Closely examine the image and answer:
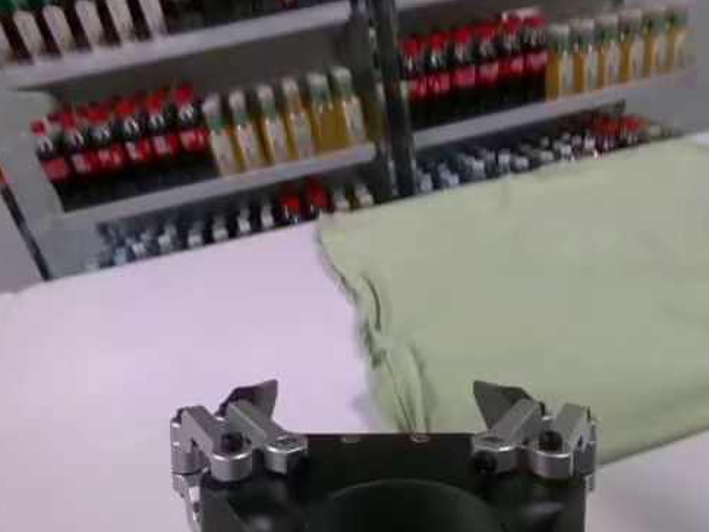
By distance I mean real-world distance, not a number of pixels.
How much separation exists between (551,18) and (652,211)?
1.234 m

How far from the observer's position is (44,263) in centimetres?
122.7

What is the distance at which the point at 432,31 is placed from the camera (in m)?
1.410

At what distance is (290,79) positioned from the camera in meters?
1.284

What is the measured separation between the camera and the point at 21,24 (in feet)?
3.633

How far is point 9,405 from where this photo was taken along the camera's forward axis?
0.408 meters

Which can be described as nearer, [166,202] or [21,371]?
[21,371]

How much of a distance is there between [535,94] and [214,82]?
96.1 centimetres

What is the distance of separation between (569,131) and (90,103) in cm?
149.5

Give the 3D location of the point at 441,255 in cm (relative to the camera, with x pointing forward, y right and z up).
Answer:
(50.5, 9.1, 1.1)

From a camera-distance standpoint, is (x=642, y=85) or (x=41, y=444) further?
(x=642, y=85)

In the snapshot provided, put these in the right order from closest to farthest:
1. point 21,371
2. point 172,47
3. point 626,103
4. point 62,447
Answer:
point 62,447 < point 21,371 < point 172,47 < point 626,103

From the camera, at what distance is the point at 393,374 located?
1.170 ft

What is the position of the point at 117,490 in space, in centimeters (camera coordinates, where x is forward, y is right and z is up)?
(30.8, -15.4, -14.6)

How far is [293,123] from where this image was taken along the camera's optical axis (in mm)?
1287

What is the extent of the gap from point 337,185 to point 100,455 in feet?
4.151

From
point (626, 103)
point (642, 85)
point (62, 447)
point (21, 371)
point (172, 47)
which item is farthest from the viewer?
point (626, 103)

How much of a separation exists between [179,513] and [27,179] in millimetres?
1245

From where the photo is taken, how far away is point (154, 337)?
465mm

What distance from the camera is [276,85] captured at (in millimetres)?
1286

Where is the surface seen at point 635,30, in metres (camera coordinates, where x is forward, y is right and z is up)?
(1.346, 0.785, 0.660)

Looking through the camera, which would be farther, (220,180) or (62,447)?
(220,180)

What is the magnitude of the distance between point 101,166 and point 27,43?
12.50 inches
